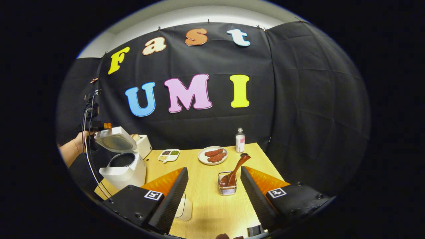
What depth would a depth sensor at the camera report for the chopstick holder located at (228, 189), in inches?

13.1 inches

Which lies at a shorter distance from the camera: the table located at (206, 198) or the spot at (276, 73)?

the table located at (206, 198)

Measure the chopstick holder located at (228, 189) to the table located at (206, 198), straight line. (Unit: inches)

4.6 inches

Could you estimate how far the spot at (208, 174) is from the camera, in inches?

19.9 inches

